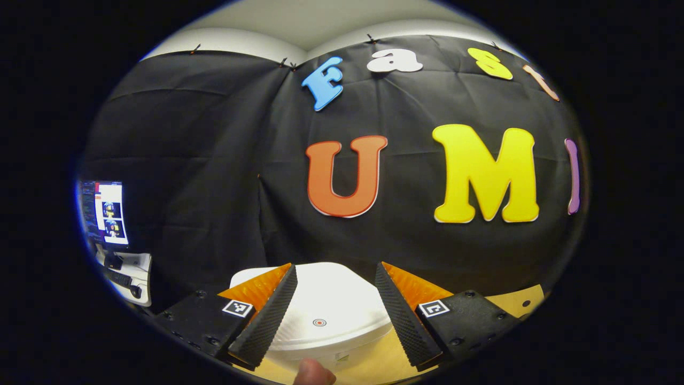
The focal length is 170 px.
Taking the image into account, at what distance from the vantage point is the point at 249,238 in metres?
0.69

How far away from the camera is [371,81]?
1.666ft

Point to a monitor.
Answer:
[107, 211]

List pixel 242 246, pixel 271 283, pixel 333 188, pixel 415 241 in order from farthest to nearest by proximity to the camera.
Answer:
1. pixel 242 246
2. pixel 333 188
3. pixel 415 241
4. pixel 271 283

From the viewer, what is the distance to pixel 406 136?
1.456 feet

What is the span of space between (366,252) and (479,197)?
37.4 cm

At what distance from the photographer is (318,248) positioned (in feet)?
1.97

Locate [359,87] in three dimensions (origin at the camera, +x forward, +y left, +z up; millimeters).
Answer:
(533, -72, 493)

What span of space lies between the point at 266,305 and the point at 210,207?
0.73m

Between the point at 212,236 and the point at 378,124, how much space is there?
2.728 ft

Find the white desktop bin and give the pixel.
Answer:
(326, 342)

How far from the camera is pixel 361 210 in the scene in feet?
1.68

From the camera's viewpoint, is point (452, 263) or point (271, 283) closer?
point (271, 283)

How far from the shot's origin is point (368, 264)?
494 millimetres

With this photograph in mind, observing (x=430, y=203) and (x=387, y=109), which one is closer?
(x=430, y=203)

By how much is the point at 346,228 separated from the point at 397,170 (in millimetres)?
259

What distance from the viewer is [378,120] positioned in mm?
495

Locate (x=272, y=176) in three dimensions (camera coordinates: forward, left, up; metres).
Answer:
(0.694, 0.301, 0.111)

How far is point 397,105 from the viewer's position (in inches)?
18.05
